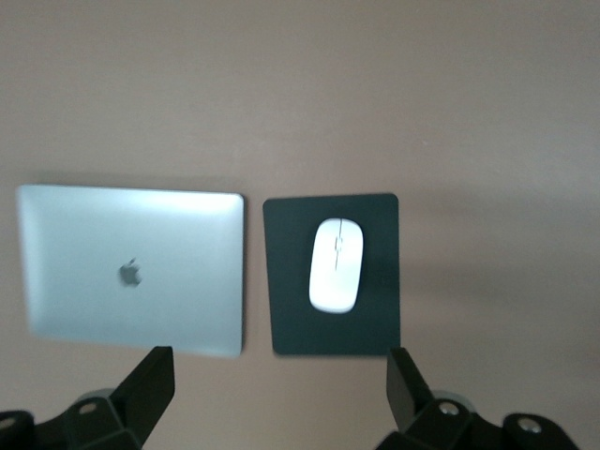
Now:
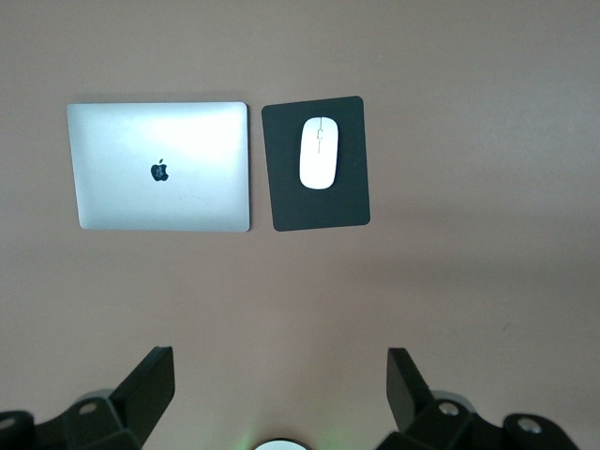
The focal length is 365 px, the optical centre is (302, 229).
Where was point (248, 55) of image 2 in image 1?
[249, 135]
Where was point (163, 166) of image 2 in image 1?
[134, 268]
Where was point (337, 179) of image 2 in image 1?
[358, 301]
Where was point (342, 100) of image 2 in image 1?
[370, 198]
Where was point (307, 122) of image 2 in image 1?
[322, 224]
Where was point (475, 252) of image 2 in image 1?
[543, 402]
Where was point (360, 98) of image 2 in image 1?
[394, 197]
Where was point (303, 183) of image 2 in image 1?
[313, 303]
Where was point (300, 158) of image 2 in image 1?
[311, 270]
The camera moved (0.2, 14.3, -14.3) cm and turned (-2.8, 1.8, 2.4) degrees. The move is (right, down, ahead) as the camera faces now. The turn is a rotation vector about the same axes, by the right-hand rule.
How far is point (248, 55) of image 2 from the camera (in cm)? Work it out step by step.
In image 1: (249, 135)
Lens distortion: small
With the camera's turn undone = (249, 135) rotated by (2.8, -1.8, -2.4) degrees = (232, 118)
Shift in y = 118 - 55 = 63 px
Pixels from centre = 118 - 229 = -111 px
Depth = (focal length × move down - pixels from centre × move ahead) / shift = (365 × 14.3 - (-111) × (-14.3)) / 63 = (5219.5 - 1587.3) / 63 = 3632.2 / 63 = 57.7 cm
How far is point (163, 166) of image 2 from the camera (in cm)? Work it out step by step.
In image 1: (134, 268)
Lens distortion: small
With the camera's turn undone = (134, 268) rotated by (2.8, -1.8, -2.4) degrees = (122, 258)
Shift in y = 258 - 166 = 92 px
Pixels from centre = 258 - 229 = 29 px
Depth = (focal length × move down - pixels from centre × move ahead) / shift = (365 × 14.3 - 29 × (-14.3)) / 92 = (5219.5 - (-414.7)) / 92 = 5634.2 / 92 = 61.2 cm
